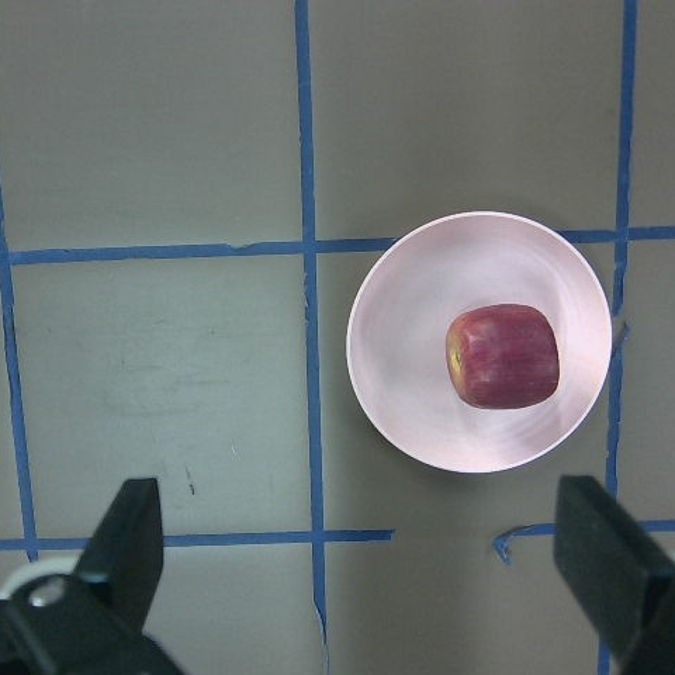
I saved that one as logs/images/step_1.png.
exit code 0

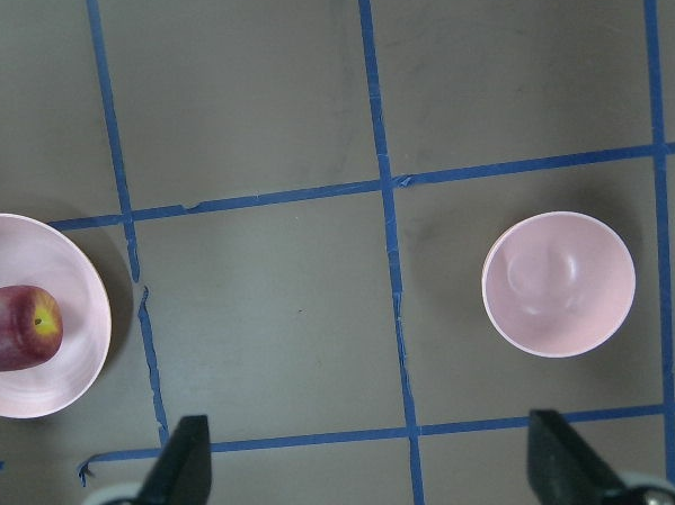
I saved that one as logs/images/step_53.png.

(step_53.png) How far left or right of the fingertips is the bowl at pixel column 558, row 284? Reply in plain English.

That's 19.1 cm to the right.

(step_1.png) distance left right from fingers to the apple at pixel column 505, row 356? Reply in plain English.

11.1 cm to the right or so.

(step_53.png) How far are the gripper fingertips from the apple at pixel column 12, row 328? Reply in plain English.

Roughly 38.2 cm.

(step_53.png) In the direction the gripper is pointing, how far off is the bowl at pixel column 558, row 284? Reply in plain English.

About 30.7 cm, forward only.

